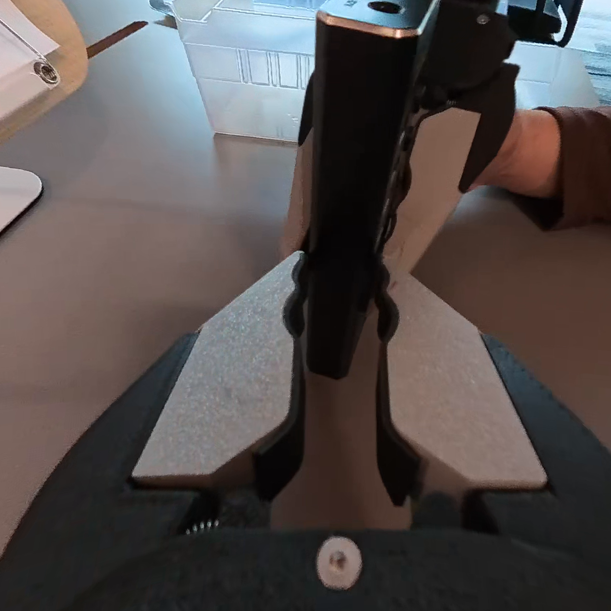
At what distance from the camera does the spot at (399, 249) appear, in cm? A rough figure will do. 16 centimetres.
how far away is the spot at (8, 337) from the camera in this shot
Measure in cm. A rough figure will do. 23 centimetres.
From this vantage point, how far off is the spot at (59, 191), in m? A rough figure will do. 0.31 metres.
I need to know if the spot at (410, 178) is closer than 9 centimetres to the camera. No.
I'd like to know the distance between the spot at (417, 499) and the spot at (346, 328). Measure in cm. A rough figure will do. 9 centimetres.
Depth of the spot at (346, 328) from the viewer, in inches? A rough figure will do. 6 inches.
